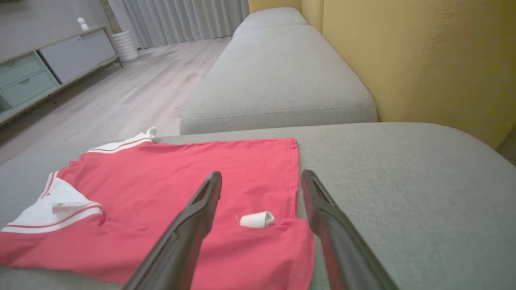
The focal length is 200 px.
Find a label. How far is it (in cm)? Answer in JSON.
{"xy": [258, 219], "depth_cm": 20.1}
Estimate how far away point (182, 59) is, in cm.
241.5
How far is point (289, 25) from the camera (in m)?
1.196
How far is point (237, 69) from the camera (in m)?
0.694
